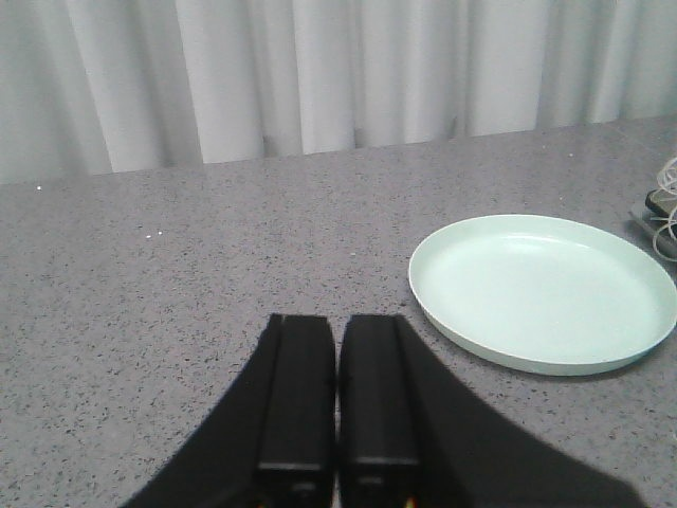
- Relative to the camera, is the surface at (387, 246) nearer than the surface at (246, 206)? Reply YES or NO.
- YES
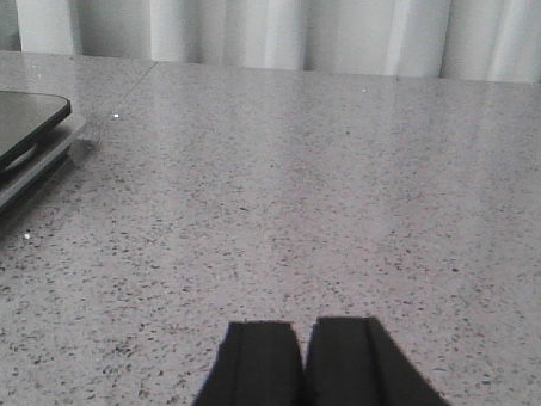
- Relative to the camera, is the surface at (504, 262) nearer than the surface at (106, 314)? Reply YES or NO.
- NO
